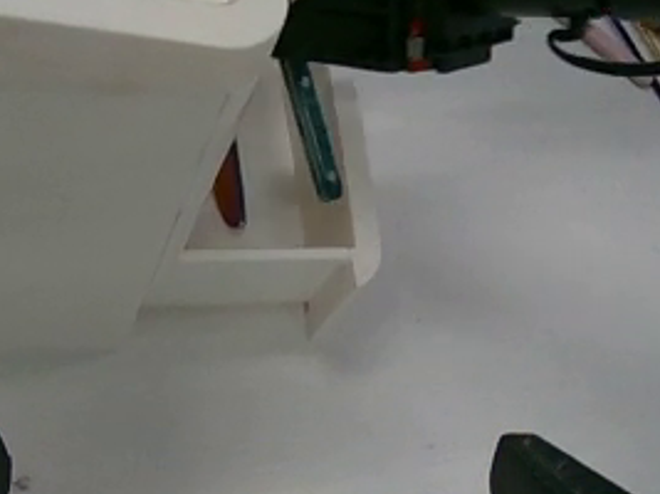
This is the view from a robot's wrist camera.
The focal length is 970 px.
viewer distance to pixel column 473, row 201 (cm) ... 59.6
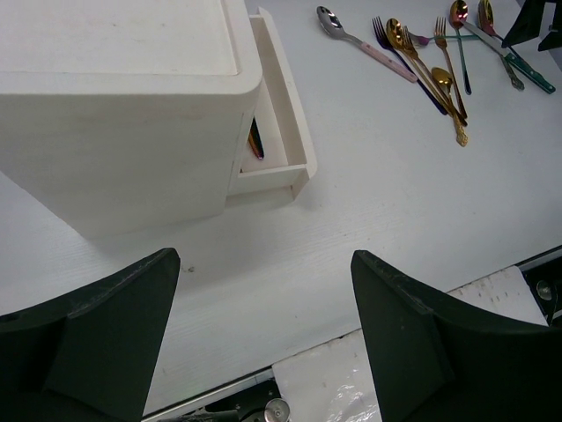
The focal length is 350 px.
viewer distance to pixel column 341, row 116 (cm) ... 54.6
